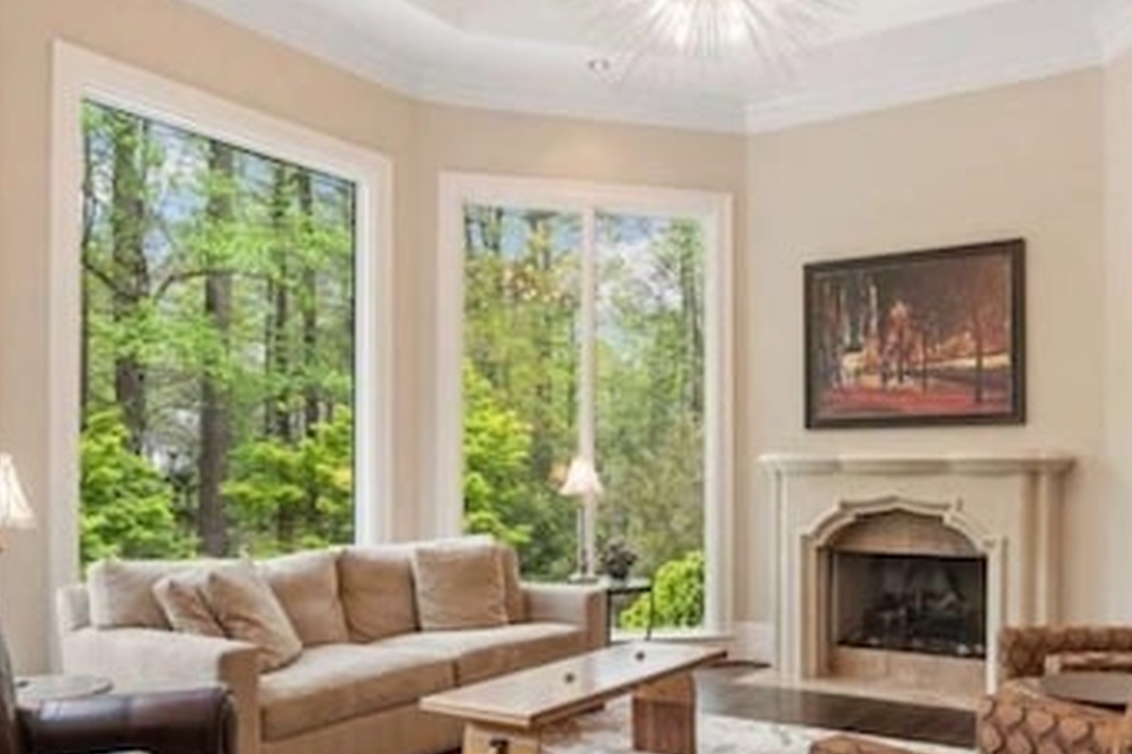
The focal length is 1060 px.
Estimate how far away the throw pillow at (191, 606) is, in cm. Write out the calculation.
Opposite edges: (180, 567), (203, 636)
Real span ≈ 29.3 cm
Span in the image = √((203 − 180)² + (636 − 567)²) = 73 px
Distance = focal length × real span / span in the image = 1060 × 29.3 / 73 = 425.5 cm
